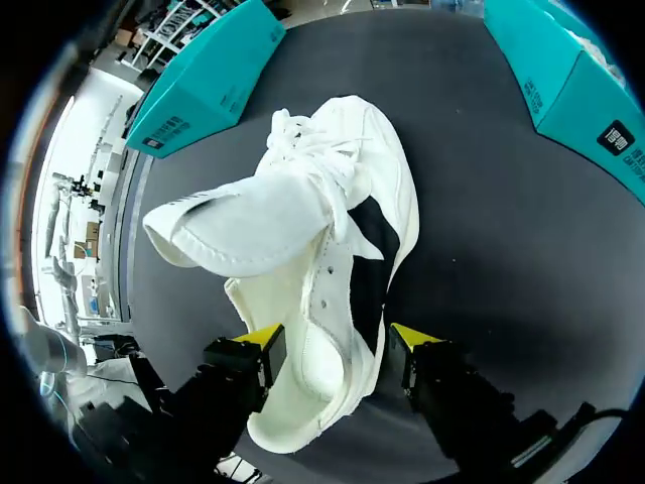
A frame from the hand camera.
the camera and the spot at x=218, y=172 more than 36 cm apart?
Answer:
nope
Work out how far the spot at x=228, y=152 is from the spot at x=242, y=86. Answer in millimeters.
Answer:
126
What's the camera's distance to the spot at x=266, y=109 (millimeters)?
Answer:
255
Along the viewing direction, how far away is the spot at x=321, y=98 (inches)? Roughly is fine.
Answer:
9
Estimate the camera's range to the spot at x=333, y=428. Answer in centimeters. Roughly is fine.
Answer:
19
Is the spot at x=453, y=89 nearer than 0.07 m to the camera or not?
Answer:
nope
